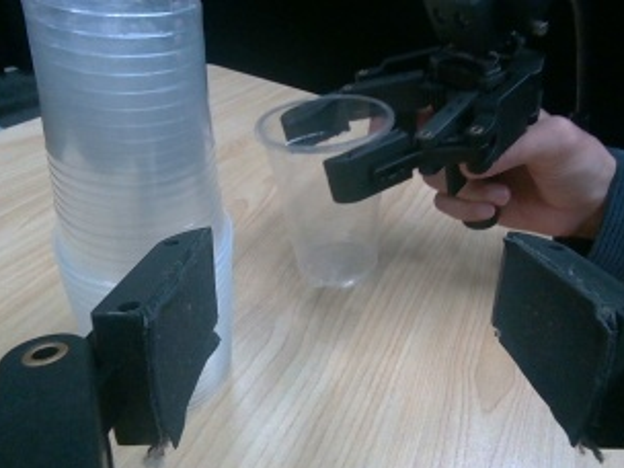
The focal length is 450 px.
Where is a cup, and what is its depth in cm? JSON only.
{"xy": [333, 228], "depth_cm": 23.6}
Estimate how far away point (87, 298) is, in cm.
16.7
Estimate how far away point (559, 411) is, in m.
0.082
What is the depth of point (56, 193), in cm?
15.5
